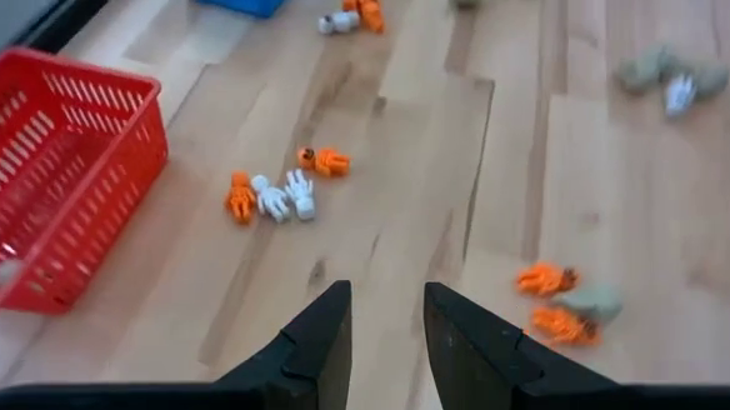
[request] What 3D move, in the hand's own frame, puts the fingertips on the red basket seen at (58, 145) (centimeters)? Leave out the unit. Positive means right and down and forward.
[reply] (-22.2, -1.3, +19.4)
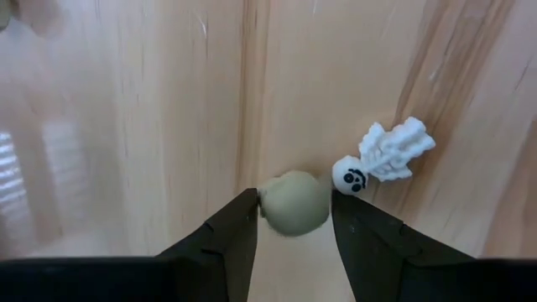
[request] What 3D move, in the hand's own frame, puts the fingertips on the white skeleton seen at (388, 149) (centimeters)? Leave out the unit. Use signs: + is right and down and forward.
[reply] (+3.0, -2.5, -1.0)
